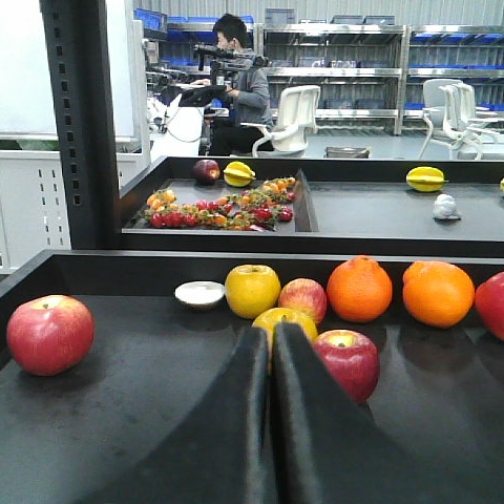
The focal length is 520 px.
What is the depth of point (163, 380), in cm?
62.5
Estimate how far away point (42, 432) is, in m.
0.54
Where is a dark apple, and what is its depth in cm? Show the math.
Location: (348, 352)
Edges: (327, 330), (375, 385)
Apparent size = sqrt((375 - 327)^2 + (385 - 330)^2) = 73 px
True size: about 7.8 cm
Distance from the camera = focal length * true size / apparent size = 520 * 7.8 / 73 = 55.6 cm
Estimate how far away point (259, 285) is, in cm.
75.0
